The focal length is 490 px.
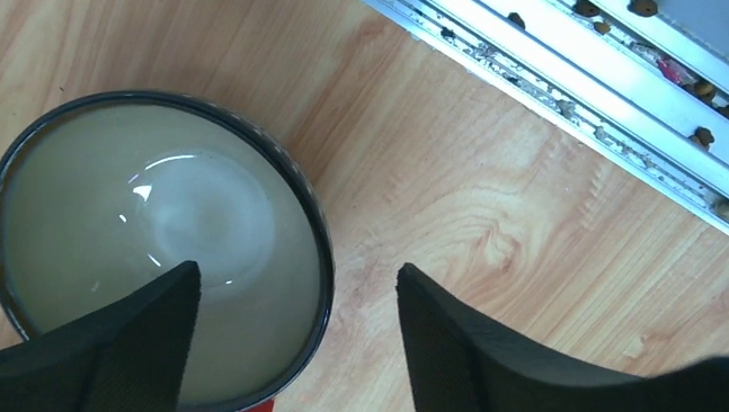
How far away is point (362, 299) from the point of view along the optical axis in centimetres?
21.3

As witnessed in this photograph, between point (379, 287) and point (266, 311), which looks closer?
point (266, 311)

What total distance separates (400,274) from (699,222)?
13.3cm

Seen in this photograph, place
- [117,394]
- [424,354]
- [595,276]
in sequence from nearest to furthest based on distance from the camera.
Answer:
[117,394], [424,354], [595,276]

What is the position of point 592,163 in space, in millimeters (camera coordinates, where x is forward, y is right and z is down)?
(194, 86, -16)

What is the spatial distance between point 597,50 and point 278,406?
0.725 feet

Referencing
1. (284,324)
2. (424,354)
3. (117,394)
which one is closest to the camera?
(117,394)

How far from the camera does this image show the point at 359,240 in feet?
0.672

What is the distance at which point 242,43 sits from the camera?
17.9 cm

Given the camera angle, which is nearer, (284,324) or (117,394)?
(117,394)

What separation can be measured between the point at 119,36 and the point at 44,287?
98mm

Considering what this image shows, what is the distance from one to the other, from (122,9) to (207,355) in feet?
0.435

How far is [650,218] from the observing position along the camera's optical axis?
20.0cm

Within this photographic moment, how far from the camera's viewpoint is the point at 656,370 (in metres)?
0.221

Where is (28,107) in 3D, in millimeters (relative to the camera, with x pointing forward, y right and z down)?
(187, -139, -41)

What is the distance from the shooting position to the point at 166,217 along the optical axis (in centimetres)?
17.4

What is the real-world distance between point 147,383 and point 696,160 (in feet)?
0.762

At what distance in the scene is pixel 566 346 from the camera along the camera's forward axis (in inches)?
8.60

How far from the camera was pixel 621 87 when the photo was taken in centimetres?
22.8

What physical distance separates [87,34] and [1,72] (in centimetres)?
4.2

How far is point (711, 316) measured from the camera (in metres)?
0.213

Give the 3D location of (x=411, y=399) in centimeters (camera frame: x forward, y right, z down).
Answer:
(11.4, 1.1, 4.5)

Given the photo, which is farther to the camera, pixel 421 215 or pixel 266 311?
pixel 421 215
